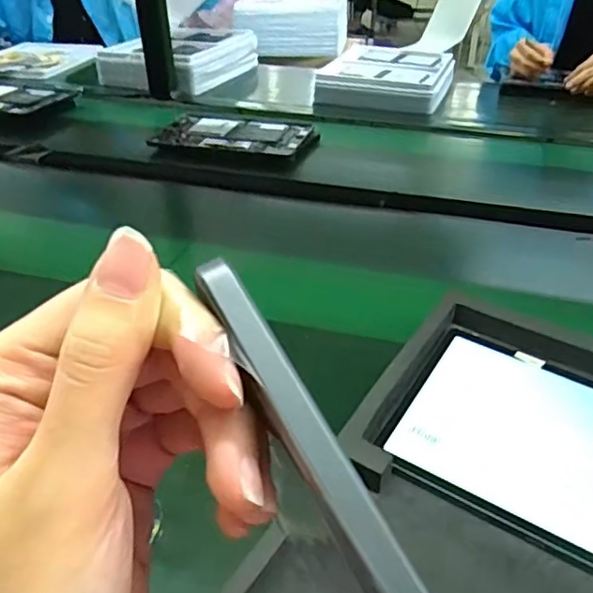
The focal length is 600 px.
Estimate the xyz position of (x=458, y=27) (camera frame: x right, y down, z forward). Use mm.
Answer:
(360, -598, 1335)

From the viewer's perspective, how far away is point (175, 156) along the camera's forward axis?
3.424 feet

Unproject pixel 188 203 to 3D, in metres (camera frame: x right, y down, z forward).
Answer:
(-0.257, -0.221, 1.422)

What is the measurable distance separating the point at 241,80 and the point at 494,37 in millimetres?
712

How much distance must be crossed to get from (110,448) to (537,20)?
1.742 meters

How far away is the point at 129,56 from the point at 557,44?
1.055 m

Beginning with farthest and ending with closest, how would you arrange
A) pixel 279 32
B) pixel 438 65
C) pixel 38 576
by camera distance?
pixel 279 32 → pixel 438 65 → pixel 38 576

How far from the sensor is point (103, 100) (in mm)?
1305

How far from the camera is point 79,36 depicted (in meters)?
1.819

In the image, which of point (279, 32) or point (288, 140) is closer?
point (288, 140)

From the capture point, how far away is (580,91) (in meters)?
1.297

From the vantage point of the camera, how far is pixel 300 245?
1.284 meters

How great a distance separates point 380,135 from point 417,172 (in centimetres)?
11.2

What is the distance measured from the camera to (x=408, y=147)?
1.293 m

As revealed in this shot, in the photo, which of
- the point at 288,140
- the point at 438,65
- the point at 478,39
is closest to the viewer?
the point at 288,140

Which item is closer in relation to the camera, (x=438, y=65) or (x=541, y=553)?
(x=541, y=553)

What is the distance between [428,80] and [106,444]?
4.286 ft

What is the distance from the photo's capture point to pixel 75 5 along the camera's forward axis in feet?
5.883

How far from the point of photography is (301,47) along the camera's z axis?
200.5cm

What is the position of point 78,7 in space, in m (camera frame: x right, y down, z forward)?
(-0.652, -0.862, 1.793)

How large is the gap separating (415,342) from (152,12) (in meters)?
0.978

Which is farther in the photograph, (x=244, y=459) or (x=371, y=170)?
(x=371, y=170)

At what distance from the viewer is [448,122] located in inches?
48.75
